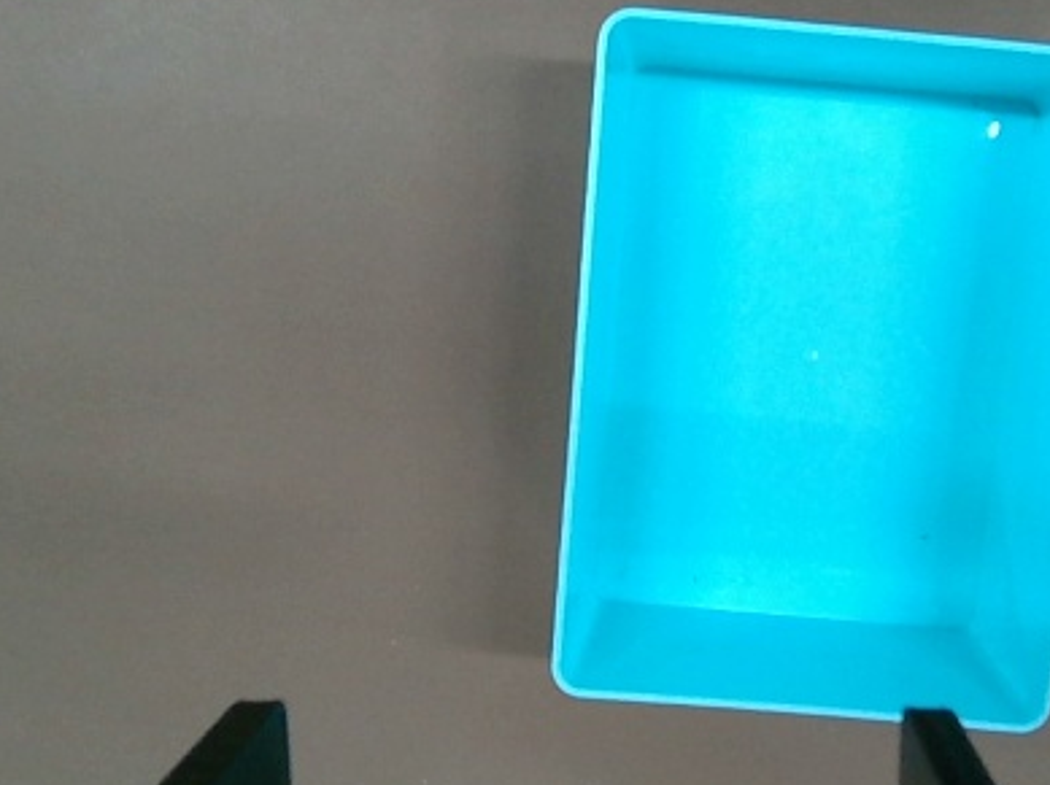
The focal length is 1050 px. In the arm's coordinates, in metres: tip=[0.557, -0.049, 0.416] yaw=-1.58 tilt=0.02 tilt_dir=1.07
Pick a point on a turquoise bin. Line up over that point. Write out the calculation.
Turquoise bin: at (857, 227)
Spot straight below the gripper: (659, 379)
Error right in the image: about 0.107 m
Error up in the image: about 0.082 m
Image right, in the arm's axes = (cos(yaw), sin(yaw)) = (cos(-1.58), sin(-1.58)) = (-0.009, -1.000)
Image up, in the arm's axes = (-sin(yaw), cos(yaw)) = (1.000, -0.009)
Move = error right * image right + error up * image up = 0.107 * (-0.009, -1.000) + 0.082 * (1.000, -0.009) = (0.081, -0.108) m
New position = tip + move = (0.557, -0.049) + (0.081, -0.108) = (0.638, -0.157) m
Length of the move = sqrt(0.081^2 + (-0.108)^2) = 0.135 m
Lined up to begin with (within 0.02 m)? 0.135 >= 0.02, so no
